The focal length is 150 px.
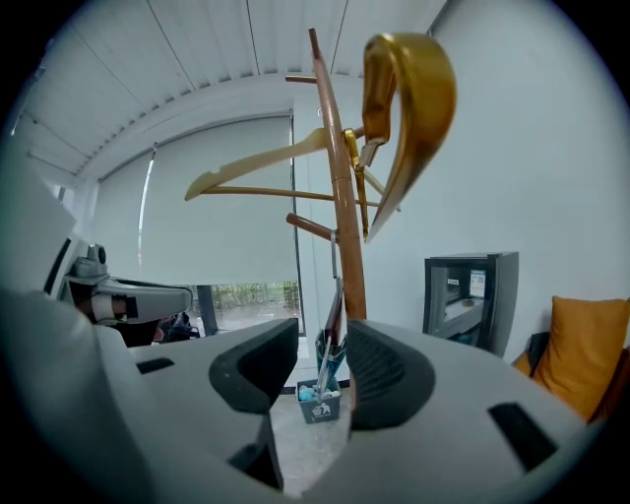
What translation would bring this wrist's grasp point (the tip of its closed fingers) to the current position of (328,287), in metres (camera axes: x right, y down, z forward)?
(0.070, 0.218, 0.871)

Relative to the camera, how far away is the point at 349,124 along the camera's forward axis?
1.068 m

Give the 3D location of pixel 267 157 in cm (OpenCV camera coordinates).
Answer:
(-7.3, -12.9, 18.5)

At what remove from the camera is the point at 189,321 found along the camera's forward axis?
41.61 inches

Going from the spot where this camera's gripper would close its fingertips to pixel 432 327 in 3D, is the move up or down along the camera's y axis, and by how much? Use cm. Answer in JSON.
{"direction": "down", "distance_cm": 38.5}

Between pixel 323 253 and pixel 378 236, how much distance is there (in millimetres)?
417

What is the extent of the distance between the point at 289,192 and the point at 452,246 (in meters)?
1.276

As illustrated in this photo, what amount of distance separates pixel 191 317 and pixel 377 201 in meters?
1.936

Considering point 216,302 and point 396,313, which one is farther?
point 216,302

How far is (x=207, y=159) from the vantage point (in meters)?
1.114

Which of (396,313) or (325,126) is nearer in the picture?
(325,126)

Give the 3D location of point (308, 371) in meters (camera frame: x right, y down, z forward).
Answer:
(-0.074, 0.886, 0.878)

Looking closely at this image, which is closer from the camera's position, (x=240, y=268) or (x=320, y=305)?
(x=320, y=305)

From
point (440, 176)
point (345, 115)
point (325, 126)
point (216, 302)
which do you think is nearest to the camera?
point (325, 126)

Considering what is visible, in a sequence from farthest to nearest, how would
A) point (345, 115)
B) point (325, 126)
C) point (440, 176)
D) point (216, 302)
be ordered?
1. point (216, 302)
2. point (345, 115)
3. point (440, 176)
4. point (325, 126)

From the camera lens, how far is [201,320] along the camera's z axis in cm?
109.9

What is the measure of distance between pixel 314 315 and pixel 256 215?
905mm

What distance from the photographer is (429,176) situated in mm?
1031

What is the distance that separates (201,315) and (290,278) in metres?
0.962

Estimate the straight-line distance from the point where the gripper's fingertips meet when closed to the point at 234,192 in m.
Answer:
0.172

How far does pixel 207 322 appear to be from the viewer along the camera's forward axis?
112.2 cm

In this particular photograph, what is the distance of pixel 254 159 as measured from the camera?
17.6 cm

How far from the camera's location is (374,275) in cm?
100.5

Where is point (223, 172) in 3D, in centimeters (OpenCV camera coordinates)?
(-12.0, -9.5, 15.6)

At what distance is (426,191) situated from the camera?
1.055 meters

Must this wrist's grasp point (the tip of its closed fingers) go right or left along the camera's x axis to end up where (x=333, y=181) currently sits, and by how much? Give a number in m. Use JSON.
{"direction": "right", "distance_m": 0.030}

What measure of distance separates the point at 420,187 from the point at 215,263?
6.150ft
